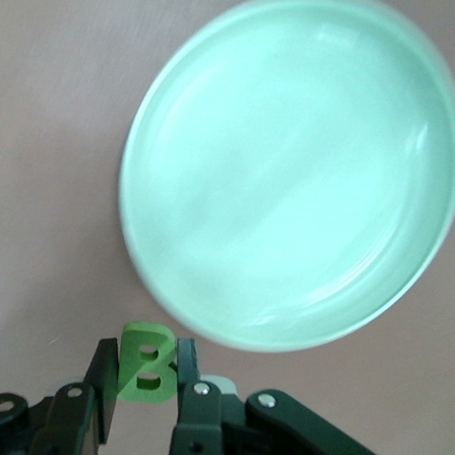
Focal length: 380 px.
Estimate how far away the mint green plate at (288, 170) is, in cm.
22.2
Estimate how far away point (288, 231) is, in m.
0.241
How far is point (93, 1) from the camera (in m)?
0.201
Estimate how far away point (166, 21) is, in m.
0.207
